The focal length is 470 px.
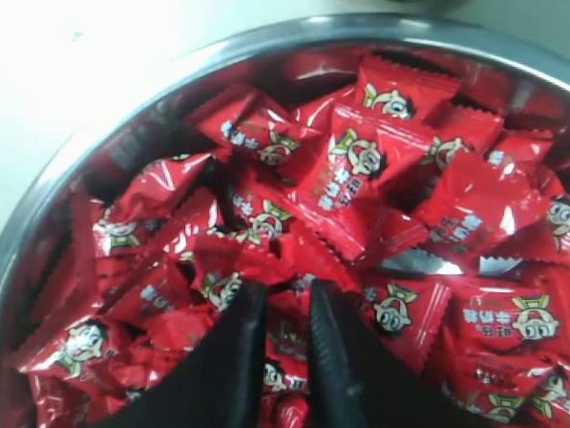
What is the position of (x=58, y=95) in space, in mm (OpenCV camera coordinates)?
(-86, -45, 179)

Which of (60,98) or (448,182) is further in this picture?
(60,98)

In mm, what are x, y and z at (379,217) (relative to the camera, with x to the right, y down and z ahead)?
(29, 1, 143)

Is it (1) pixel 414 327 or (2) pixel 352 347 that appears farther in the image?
(1) pixel 414 327

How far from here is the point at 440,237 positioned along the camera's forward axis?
14.4 centimetres

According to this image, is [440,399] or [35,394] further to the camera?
[35,394]

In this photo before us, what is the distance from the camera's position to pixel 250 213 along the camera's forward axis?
15.5 centimetres

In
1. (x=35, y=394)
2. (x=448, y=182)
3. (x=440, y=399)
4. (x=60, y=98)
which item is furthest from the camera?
(x=60, y=98)

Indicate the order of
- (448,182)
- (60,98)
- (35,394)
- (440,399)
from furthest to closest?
(60,98) > (35,394) > (448,182) > (440,399)

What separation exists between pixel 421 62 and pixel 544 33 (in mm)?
57

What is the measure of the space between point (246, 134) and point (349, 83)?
37 millimetres

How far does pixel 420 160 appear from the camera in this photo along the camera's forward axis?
14.2 cm

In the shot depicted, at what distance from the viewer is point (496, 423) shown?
148 millimetres

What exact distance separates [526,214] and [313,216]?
0.192ft

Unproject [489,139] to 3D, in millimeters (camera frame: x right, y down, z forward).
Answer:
(63, -23, 145)

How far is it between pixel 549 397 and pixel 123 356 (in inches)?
5.05

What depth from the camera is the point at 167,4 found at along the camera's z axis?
17.3 cm

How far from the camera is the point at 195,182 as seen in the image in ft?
0.485

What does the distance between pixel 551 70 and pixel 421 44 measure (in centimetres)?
3.5

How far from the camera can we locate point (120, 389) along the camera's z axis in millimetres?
140

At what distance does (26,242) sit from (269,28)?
96 millimetres

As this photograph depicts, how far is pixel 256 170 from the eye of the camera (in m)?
0.153

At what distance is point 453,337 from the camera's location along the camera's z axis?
5.99 inches
